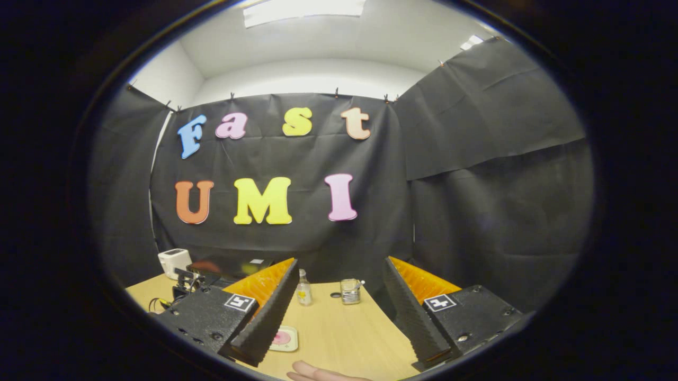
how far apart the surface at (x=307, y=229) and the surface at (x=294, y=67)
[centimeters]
~192.2 centimeters.
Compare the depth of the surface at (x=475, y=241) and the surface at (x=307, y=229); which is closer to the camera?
The surface at (x=475, y=241).
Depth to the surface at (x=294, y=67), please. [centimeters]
~135.7 centimeters.
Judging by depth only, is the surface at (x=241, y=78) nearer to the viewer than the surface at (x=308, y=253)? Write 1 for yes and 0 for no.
0
